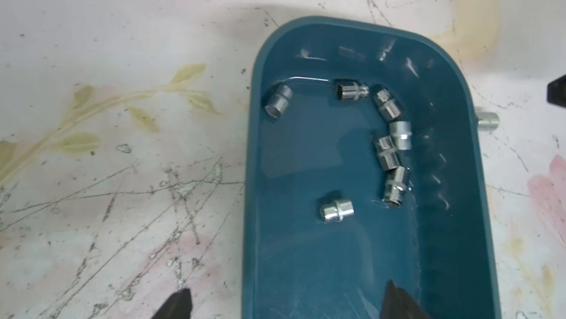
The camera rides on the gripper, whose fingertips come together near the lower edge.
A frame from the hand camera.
Robot, how far forward along the tool axis is the small socket at (277, 102) from your fingertips?
16.4 cm
Follow the gripper's pointing line: does it get within 2 cm of the small socket at (277, 102)?
yep
